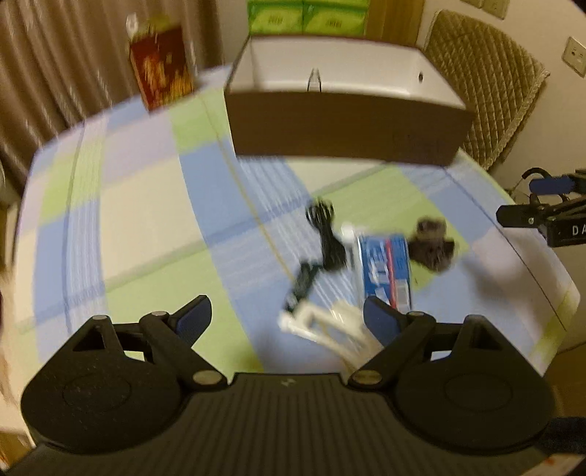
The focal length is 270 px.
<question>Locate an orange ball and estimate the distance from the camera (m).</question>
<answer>Not in this picture.</answer>
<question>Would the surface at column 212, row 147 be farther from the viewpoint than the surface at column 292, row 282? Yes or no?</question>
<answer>Yes.</answer>
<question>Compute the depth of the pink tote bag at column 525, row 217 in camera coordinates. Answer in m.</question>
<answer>No pink tote bag in this image.</answer>
